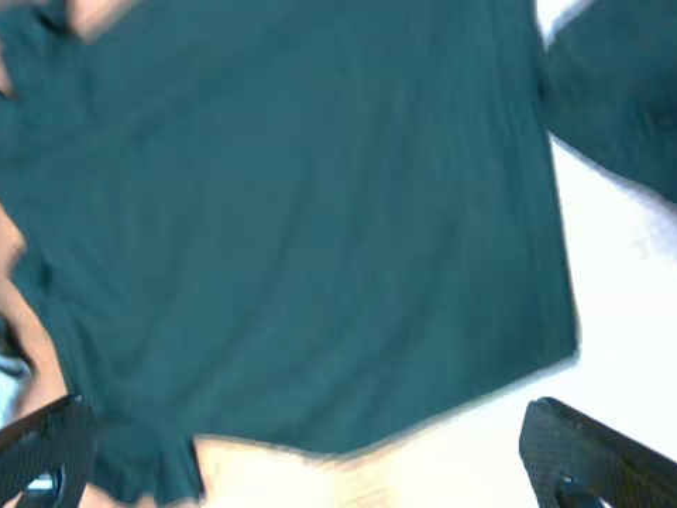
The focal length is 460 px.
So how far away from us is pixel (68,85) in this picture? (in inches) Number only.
17.9
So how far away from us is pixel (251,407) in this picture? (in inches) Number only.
17.6
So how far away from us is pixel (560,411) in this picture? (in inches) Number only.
3.4
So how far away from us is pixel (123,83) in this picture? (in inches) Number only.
16.5
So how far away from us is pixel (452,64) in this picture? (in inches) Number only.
11.4
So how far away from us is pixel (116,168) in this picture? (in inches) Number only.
17.8
